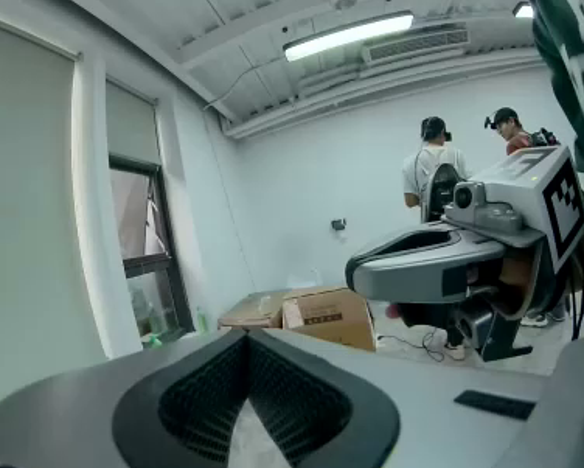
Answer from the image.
Out of pixel (272, 226) and pixel (70, 129), which is closer in?
It looks like pixel (70, 129) is nearer.
Work out how far pixel (390, 148) is from the camera's viewpoint. [m]
Looks like 2.62 m.
How far from the camera would you say pixel (101, 104) is (m)?
That's 0.92 m.
Pixel (376, 185) is it farther from camera than pixel (378, 69)?
yes
Camera distance of pixel (112, 117) (m)?
Somewhere near 1.19 m.
how far apart pixel (272, 226) and pixel (376, 185)
[m]
roughly 1.32 m
